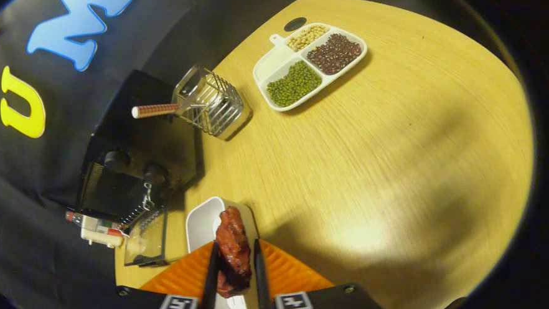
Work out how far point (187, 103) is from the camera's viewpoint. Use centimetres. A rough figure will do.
24 cm.
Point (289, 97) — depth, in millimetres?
234 mm.
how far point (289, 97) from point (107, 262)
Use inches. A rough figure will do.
51 in.
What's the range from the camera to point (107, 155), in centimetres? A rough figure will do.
20 cm.
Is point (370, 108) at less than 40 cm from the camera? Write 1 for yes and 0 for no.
1
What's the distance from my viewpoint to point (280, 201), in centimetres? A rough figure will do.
20 cm.
